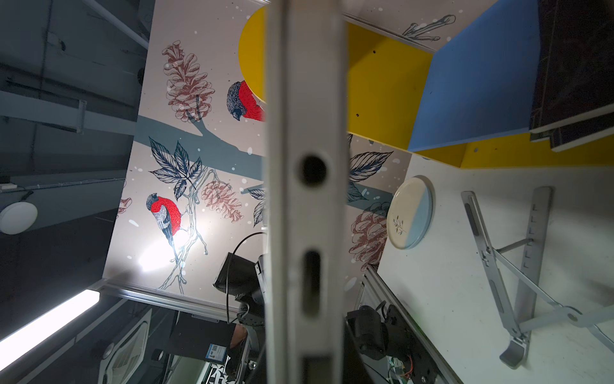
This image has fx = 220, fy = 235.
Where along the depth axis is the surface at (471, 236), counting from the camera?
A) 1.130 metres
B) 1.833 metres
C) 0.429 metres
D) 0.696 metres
C)
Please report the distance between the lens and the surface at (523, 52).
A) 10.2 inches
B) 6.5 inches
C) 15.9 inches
A)
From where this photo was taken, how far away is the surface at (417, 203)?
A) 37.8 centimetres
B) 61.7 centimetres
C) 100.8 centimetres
B)
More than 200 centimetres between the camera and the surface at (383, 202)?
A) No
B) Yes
A)
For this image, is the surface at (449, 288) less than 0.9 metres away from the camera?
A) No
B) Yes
B)
